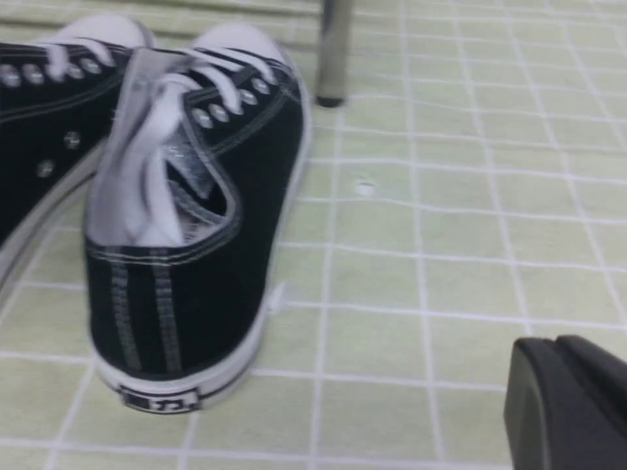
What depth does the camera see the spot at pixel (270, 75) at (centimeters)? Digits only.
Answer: 31.3
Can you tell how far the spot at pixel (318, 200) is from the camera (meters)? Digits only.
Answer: 0.351
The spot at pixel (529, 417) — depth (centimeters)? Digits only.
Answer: 10.2
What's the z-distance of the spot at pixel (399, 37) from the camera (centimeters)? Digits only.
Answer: 52.4
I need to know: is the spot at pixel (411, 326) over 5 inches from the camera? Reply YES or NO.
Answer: YES.
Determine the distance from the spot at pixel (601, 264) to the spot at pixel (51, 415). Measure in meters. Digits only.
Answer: 0.280
